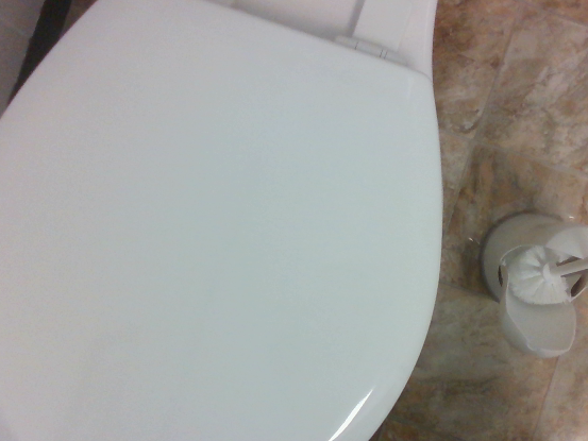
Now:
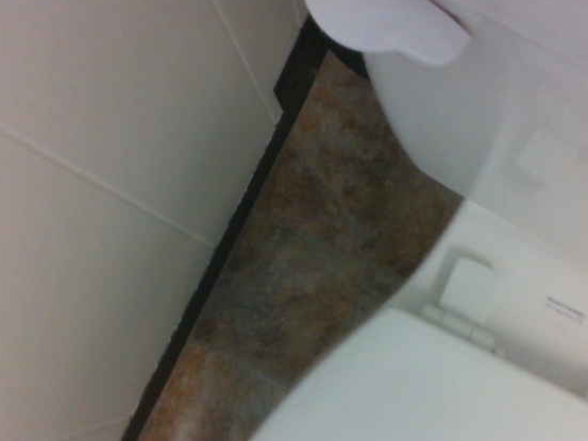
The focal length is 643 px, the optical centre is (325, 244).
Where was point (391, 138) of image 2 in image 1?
out of view
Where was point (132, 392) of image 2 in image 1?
out of view
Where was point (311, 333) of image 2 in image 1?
hidden
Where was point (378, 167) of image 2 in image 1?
out of view
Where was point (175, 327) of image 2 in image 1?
hidden
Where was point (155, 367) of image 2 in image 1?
out of view
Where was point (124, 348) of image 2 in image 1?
out of view
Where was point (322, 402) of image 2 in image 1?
[63, 76]
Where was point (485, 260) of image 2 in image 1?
out of view
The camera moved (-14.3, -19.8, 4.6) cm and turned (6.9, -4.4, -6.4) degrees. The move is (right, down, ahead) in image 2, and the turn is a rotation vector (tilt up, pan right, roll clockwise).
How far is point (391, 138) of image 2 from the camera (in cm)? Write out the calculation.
Same point in image 1: out of view, so can't triangulate
Estimated depth ≈ 96.3 cm
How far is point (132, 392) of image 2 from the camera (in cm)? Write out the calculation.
Same point in image 1: out of view, so can't triangulate
Estimated depth ≈ 76.8 cm
